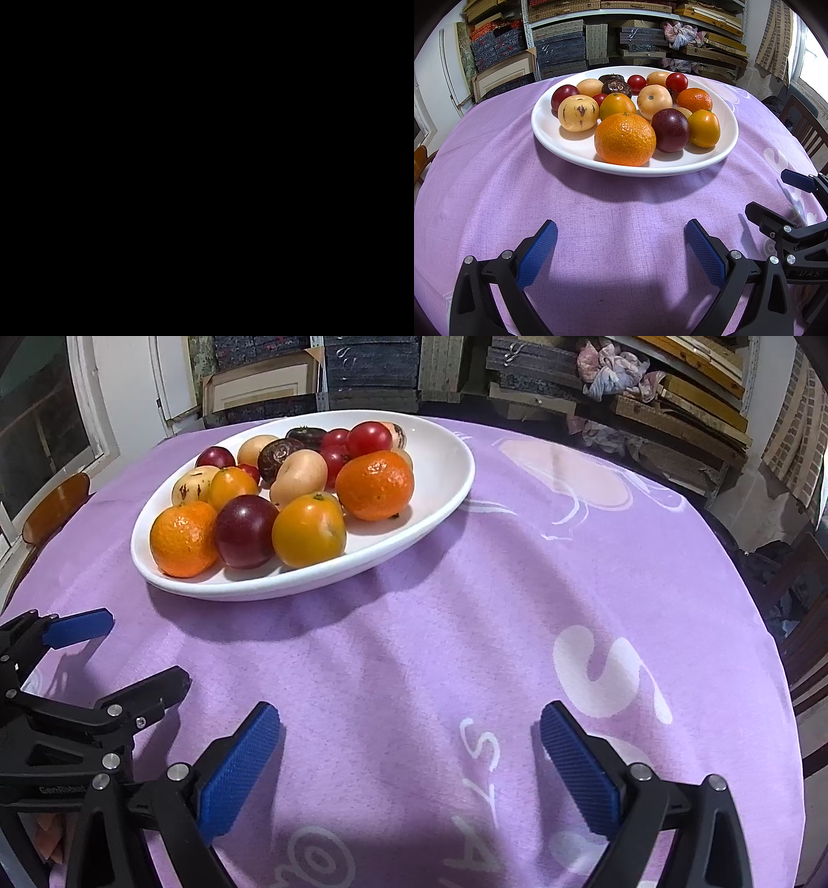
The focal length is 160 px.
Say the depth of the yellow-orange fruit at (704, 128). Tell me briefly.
Approximately 13.0 cm.
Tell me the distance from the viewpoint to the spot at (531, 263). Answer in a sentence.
It's about 6.7 cm away.
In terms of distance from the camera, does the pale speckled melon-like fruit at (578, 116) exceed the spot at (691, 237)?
yes
